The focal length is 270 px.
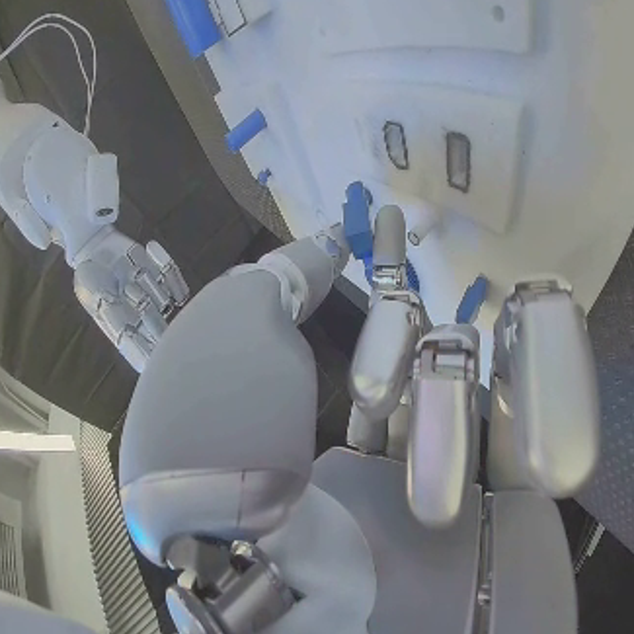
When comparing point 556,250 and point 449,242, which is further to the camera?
point 449,242

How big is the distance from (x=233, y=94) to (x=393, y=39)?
22.9cm

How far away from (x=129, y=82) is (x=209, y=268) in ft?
2.392

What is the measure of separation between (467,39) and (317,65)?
10.1 cm

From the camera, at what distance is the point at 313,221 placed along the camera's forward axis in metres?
0.294

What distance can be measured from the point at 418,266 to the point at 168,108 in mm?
995

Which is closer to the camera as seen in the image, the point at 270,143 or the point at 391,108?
the point at 391,108

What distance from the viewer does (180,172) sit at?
883 millimetres

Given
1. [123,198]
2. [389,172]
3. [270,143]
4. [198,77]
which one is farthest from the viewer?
[123,198]

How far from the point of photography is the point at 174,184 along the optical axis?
0.890m

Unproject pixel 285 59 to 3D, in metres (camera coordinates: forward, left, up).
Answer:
(0.152, 0.025, 0.146)

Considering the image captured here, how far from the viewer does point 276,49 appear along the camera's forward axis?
0.501 ft

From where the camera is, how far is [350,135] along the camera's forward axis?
15.2 cm

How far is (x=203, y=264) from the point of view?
3.810 ft

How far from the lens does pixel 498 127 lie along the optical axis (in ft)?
0.244

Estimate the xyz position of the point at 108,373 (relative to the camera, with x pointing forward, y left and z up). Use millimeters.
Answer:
(1037, 999, -225)

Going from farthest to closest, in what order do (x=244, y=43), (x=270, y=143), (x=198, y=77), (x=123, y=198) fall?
(x=123, y=198)
(x=198, y=77)
(x=270, y=143)
(x=244, y=43)

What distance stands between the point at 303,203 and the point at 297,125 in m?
0.088

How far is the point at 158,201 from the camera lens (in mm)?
884

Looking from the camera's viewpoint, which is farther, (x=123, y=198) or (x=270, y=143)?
(x=123, y=198)

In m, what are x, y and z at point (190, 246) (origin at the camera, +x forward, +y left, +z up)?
(1.068, 0.558, 0.239)

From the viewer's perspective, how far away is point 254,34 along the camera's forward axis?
0.518ft
